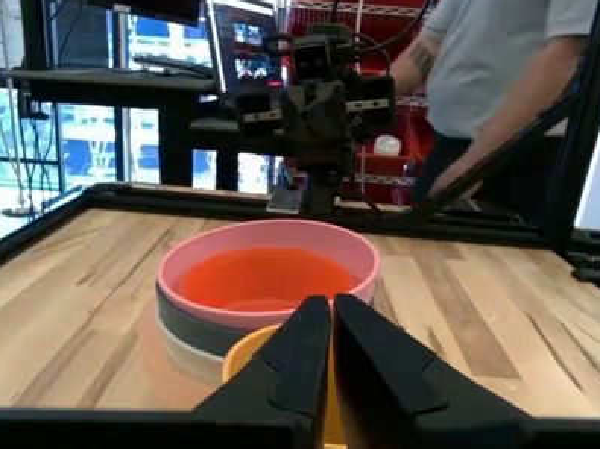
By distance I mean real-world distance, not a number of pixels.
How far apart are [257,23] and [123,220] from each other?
72.6 cm

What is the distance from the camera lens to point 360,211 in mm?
814

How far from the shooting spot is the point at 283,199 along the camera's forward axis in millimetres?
797

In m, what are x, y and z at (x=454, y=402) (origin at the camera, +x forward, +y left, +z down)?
(0.061, -0.019, 0.022)

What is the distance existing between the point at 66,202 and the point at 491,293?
0.601 metres

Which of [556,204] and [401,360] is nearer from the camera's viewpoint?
[401,360]

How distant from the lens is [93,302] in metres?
0.481

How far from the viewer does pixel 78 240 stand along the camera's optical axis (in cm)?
63.5

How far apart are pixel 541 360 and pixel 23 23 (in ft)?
3.856

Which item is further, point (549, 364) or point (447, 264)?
point (447, 264)

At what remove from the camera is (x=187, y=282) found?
14.18 inches

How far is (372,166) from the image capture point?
2.039m

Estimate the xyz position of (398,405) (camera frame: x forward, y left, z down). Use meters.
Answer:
(0.061, -0.012, 0.023)

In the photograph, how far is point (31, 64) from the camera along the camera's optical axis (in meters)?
1.077

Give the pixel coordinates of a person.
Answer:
(505, 50)

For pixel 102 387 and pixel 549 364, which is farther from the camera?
pixel 549 364

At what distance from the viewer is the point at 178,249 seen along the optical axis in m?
0.359

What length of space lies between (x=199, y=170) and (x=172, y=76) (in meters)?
0.228
